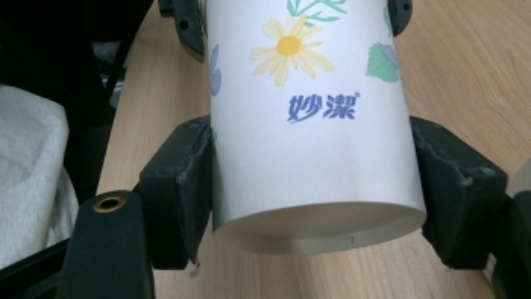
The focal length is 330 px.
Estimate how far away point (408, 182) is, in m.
0.08
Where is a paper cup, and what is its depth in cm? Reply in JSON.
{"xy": [317, 187], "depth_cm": 6.8}
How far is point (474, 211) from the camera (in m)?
0.07
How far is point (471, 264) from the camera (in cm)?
7.4
